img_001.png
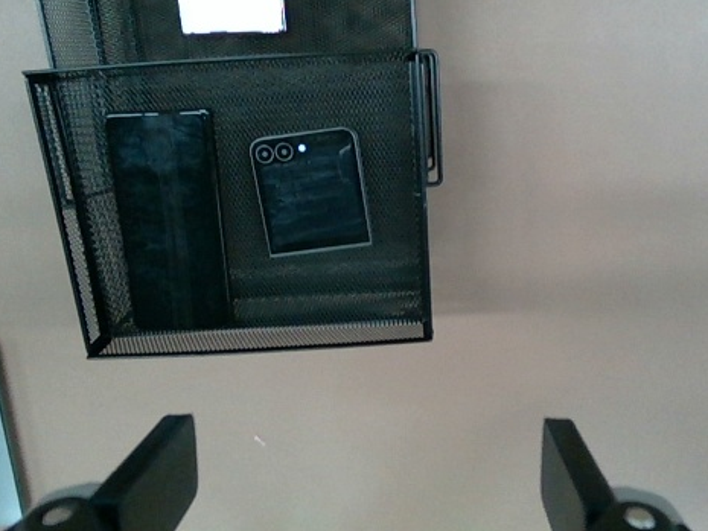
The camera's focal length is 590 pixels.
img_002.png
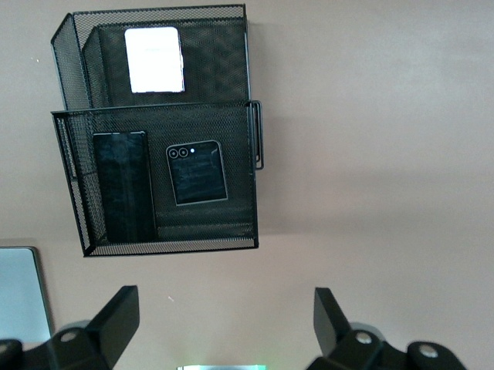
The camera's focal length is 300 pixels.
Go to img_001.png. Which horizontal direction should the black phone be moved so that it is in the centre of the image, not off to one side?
right

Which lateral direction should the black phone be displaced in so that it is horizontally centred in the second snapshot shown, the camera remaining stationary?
right

